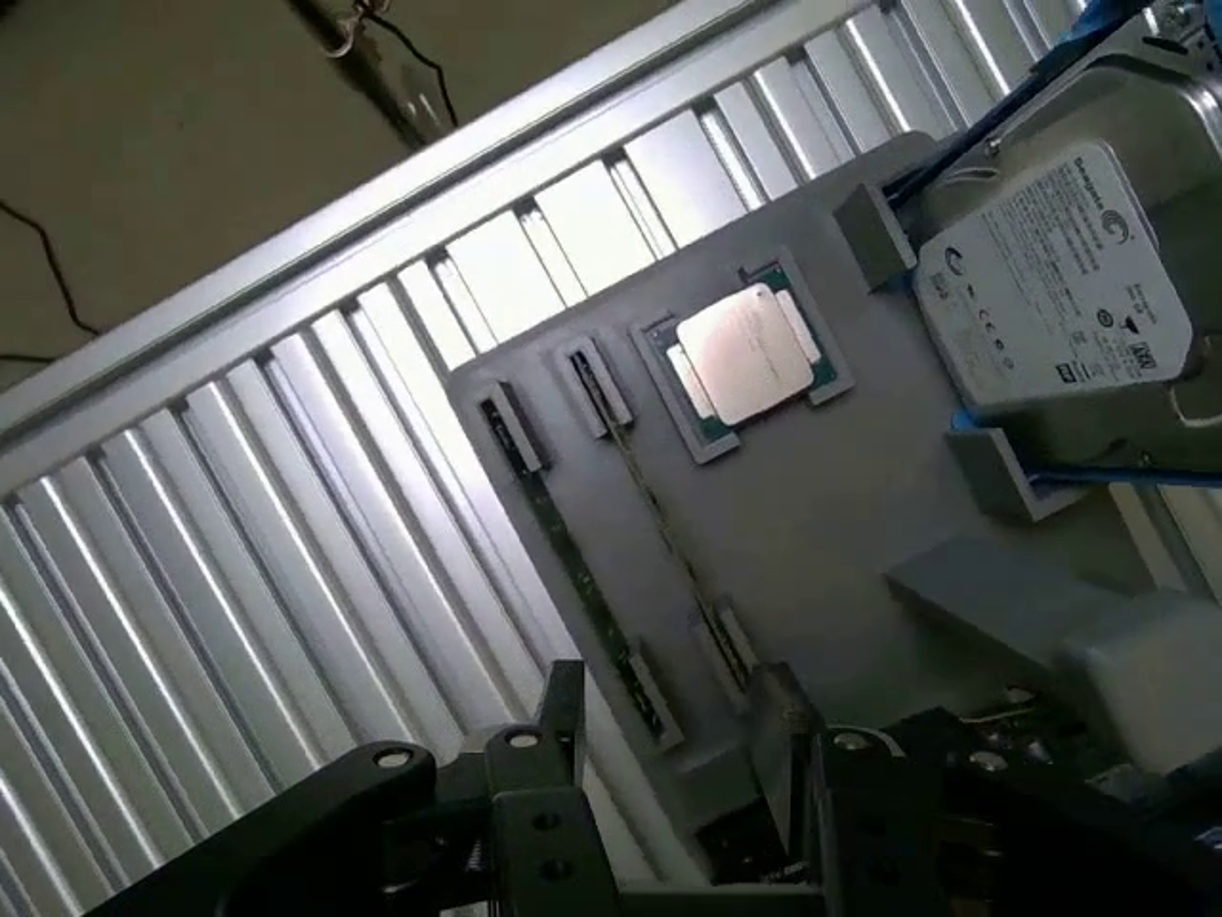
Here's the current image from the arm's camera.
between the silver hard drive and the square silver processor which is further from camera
The square silver processor

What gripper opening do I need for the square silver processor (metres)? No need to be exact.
0.05 m

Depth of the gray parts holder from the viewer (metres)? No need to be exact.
0.28 m

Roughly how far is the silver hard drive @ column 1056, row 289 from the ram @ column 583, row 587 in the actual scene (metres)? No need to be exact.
0.18 m

